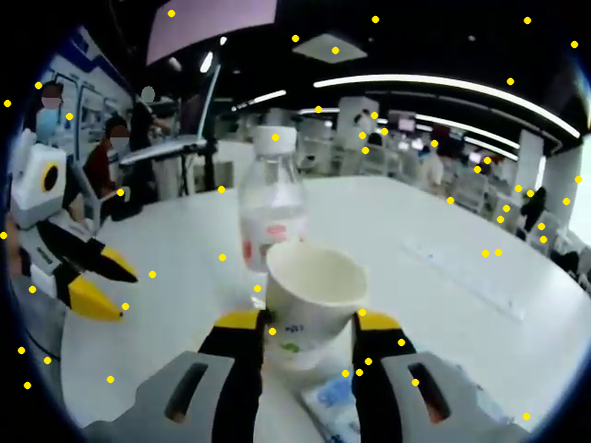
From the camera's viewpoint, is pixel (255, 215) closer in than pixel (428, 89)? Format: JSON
{"result": true}
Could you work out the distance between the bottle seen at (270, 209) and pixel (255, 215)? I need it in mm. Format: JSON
{"result_mm": 13}
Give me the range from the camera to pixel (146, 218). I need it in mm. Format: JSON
{"result_mm": 345}
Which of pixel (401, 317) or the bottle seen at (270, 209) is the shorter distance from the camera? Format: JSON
{"result": "bottle seen at (270, 209)"}
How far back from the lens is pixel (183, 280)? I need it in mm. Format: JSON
{"result_mm": 212}
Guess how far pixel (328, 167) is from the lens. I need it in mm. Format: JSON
{"result_mm": 3825}
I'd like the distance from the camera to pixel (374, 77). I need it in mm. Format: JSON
{"result_mm": 3049}
